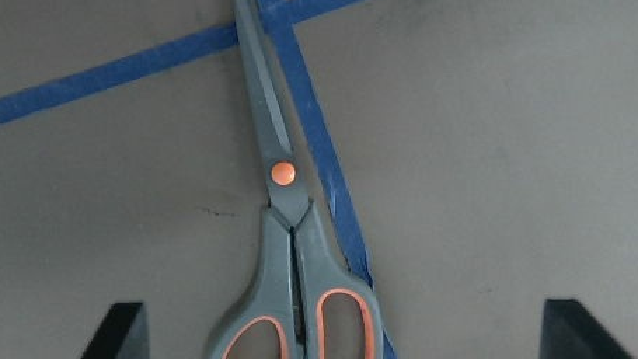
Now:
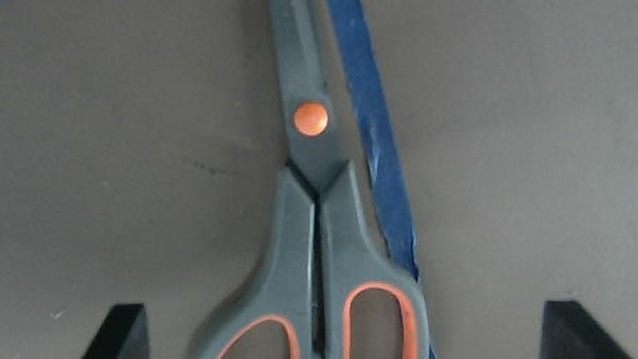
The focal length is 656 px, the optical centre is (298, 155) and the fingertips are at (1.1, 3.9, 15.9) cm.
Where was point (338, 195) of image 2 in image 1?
[307, 226]
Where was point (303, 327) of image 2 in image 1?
[288, 324]
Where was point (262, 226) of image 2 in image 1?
[254, 252]
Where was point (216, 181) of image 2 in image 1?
[219, 221]
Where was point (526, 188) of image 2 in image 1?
[447, 215]
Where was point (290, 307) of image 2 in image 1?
[278, 309]
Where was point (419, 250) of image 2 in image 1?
[371, 264]
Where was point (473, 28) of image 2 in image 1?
[395, 104]
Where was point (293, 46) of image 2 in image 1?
[267, 123]
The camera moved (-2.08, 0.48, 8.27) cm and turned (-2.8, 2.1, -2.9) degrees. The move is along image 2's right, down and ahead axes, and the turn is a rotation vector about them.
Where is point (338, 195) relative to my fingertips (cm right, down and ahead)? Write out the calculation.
In image 1: (307, 226)
Lens distortion: small
With the camera's turn undone = (307, 226) rotated by (2.8, -2.1, 2.9) degrees = (280, 193)
Parallax in x = 280 - 338 = -58 px
Pixels from centre = 280 - 298 = -18 px
Depth = (focal length * move right - pixels from centre * move ahead) / parallax = (656 * (-2.08) - (-18) * 8.27) / (-58) = (-1364.48 - (-148.86)) / (-58) = -1215.62 / (-58) = 21.0 cm
Right of the camera = (x - centre x) * depth / focal length = (338 - 298) * 21.0 / 656 = 1.3 cm
Down from the camera = (y - centre y) * depth / focal length = (195 - 155) * 21.0 / 656 = 1.3 cm
Offset = (right, down, depth) - fingertips = (1.3, 1.3, 21.0) - (1.1, 3.9, 15.9) = (0.2, -2.6, 5.1) cm
Between the fingers? no
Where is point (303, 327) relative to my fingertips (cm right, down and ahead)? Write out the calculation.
In image 1: (288, 324)
Lens distortion: small
With the camera's turn undone = (288, 324) rotated by (2.8, -2.1, 2.9) degrees = (257, 289)
Parallax in x = 257 - 303 = -46 px
Pixels from centre = 257 - 298 = -41 px
Depth = (focal length * move right - pixels from centre * move ahead) / parallax = (656 * (-2.08) - (-41) * 8.27) / (-46) = (-1364.48 - (-339.07)) / (-46) = -1025.41 / (-46) = 22.3 cm
Right of the camera = (x - centre x) * depth / focal length = (303 - 298) * 22.3 / 656 = 0.2 cm
Down from the camera = (y - centre y) * depth / focal length = (327 - 155) * 22.3 / 656 = 5.8 cm
Offset = (right, down, depth) - fingertips = (0.2, 5.8, 22.3) - (1.1, 3.9, 15.9) = (-0.9, 1.9, 6.4) cm
Between the fingers? no
